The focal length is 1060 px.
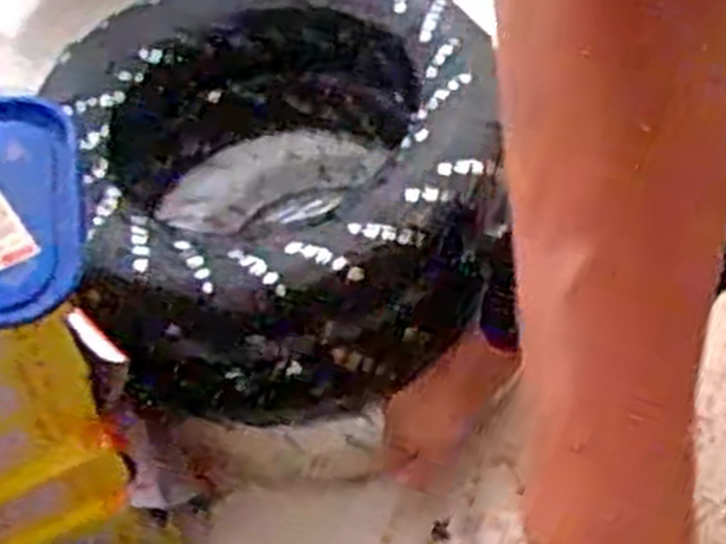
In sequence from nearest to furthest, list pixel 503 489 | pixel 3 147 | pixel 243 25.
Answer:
pixel 3 147 < pixel 503 489 < pixel 243 25

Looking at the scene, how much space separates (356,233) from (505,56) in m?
0.567

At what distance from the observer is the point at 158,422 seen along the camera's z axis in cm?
89.7

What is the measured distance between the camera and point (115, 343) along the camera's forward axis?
0.875 m

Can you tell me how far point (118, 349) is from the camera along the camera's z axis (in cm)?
87.5

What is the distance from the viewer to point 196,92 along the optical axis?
1120 millimetres

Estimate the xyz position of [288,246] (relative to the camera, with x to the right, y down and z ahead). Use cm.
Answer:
(-6.1, -2.2, 88.3)

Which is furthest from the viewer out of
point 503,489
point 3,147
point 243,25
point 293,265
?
point 243,25

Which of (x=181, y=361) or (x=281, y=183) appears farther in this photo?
(x=281, y=183)

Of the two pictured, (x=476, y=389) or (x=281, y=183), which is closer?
(x=476, y=389)

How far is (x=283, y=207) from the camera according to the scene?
1227 mm

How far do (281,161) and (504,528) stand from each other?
48.7 cm

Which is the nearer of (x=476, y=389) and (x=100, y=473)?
(x=100, y=473)

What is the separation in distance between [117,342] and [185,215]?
1.028ft

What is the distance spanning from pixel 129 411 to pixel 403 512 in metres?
0.284

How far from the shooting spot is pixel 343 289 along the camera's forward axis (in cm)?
86.0

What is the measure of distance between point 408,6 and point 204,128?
0.855ft

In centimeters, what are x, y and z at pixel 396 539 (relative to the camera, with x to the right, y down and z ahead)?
(3.2, 25.0, 99.9)

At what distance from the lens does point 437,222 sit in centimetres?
89.5

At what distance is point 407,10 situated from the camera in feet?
3.451

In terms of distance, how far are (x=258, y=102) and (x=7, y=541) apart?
53.1 cm

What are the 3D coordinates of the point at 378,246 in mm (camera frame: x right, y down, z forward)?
(13, -21, 876)

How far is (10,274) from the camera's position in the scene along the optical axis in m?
0.716
